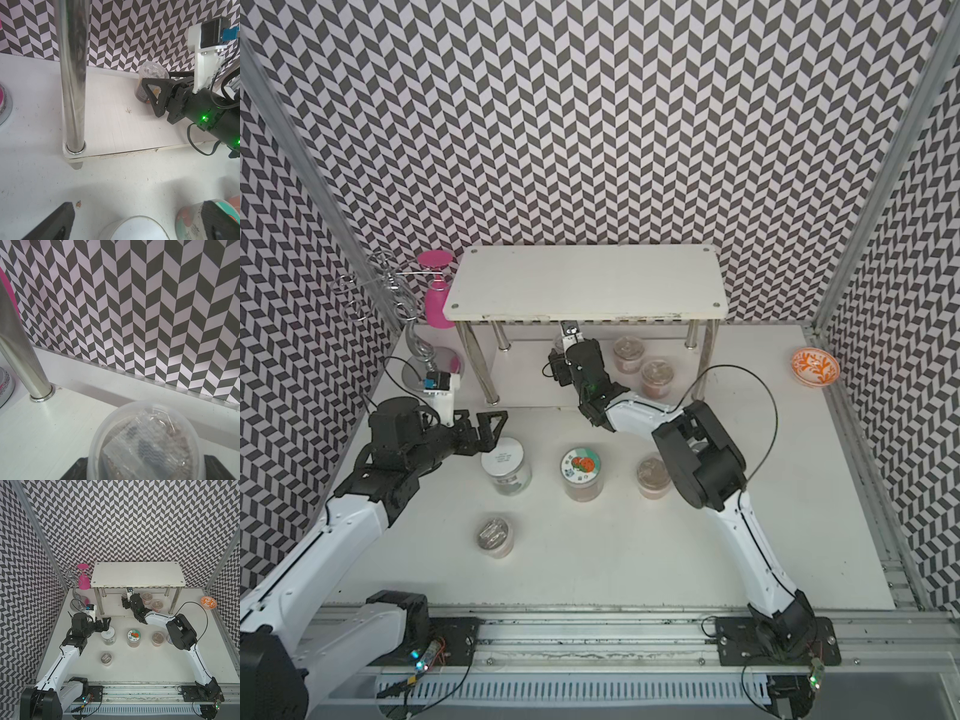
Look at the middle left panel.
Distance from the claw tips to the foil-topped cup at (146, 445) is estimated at 0.5 in.
